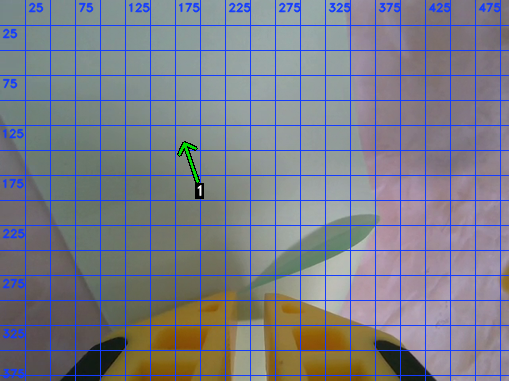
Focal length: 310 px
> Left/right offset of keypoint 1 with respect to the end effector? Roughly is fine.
Left by 2 centimetres
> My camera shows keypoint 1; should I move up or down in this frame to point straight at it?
Up
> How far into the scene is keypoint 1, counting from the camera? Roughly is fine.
8 centimetres
